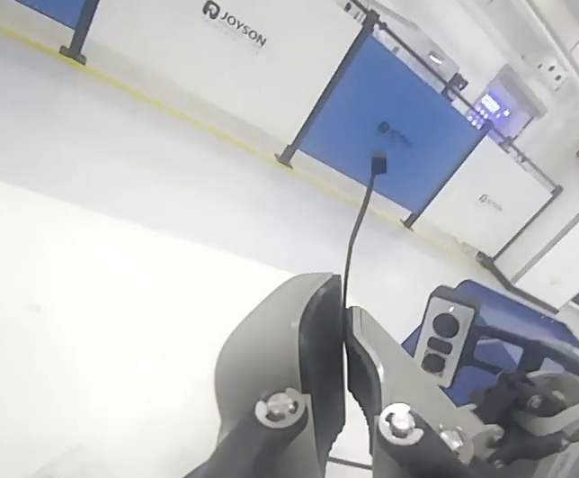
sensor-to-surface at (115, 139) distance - 239 cm.
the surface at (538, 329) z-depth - 75 cm.
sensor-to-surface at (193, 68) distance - 310 cm.
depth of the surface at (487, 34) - 461 cm.
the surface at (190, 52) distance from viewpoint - 304 cm.
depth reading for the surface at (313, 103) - 337 cm.
